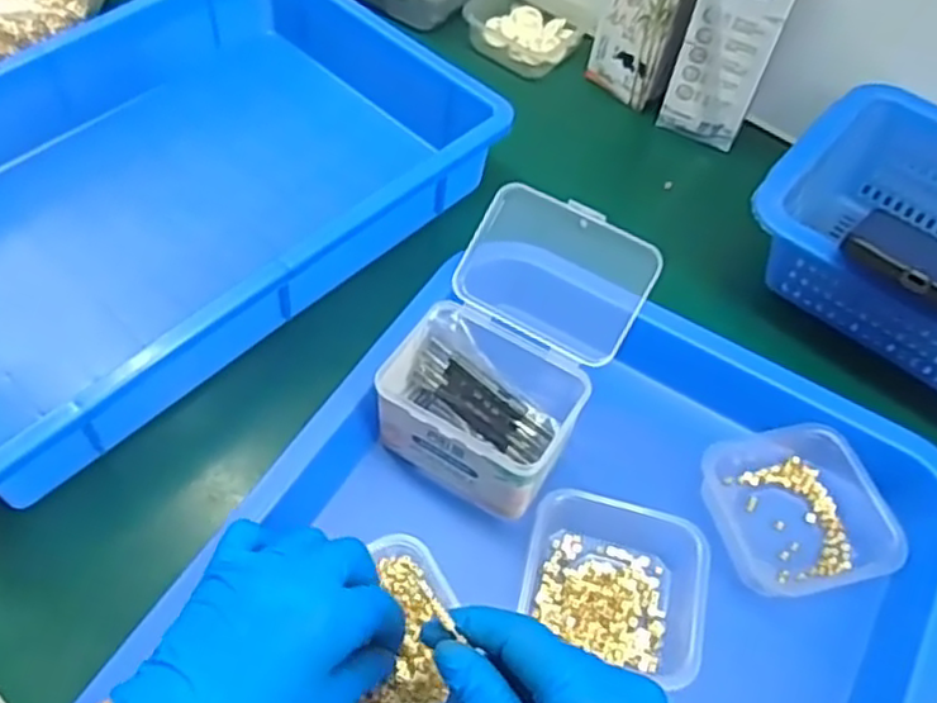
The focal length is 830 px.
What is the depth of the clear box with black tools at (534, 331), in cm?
42.8
